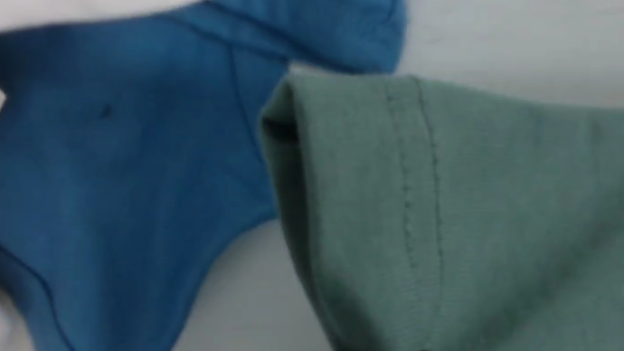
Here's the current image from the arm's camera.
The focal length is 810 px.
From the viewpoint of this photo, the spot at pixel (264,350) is 19.9cm away.
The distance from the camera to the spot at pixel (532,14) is 19.8cm.
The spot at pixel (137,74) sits 18.2cm from the camera.
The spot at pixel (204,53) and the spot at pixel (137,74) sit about 1.9cm from each other.
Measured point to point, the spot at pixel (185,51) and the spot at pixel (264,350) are 7.4cm apart.
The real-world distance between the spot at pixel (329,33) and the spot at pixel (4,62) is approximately 6.9cm.
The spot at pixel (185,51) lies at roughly 19.1cm from the camera.
